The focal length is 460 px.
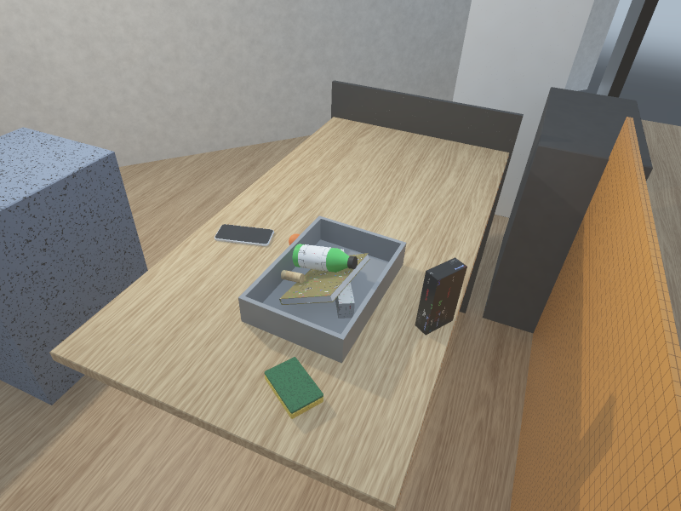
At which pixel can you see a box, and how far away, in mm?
(440,295), 998 mm

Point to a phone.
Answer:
(244, 235)

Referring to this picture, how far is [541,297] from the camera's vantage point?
216.9 centimetres

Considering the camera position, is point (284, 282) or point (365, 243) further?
point (365, 243)

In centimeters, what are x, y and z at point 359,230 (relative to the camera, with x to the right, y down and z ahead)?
(5.2, -6.8, 125.1)

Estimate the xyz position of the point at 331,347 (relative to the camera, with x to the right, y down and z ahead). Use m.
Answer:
(-0.019, 0.193, 0.974)

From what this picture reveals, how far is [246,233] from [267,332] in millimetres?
383

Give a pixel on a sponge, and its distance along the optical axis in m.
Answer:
(294, 387), 0.909 m

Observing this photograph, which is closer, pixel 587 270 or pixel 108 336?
pixel 108 336

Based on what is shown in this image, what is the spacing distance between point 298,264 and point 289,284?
7.6 cm

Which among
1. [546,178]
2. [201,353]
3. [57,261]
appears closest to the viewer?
[201,353]

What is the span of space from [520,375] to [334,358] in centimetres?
142.5

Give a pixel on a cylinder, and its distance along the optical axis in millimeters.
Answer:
(292,276), 1116 millimeters

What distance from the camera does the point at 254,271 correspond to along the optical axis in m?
1.22

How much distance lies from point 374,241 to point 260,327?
15.39 inches

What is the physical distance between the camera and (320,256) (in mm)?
1091

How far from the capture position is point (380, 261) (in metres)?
1.26

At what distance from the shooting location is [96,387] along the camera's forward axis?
6.448 ft

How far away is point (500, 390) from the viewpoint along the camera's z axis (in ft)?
6.67

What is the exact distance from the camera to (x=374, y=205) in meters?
1.50

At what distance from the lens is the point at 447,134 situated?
1909 millimetres
